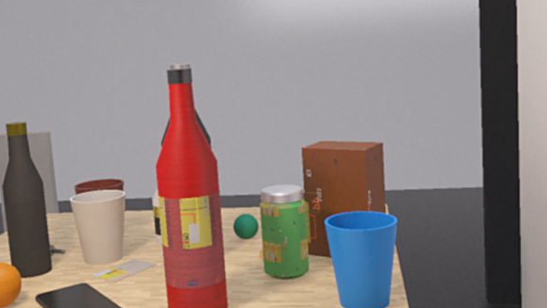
I'd like the distance from the camera to the cup at pixel (100, 224). Answer in a sentence. Answer: That's 105.5 cm.
The box at pixel (340, 185) from the cup at pixel (100, 224), distance? Tell me briefly. Answer: Around 37.0 cm.
i need the depth for the box at pixel (340, 185)
Tell me briefly. Answer: Roughly 101.5 cm from the viewpoint.
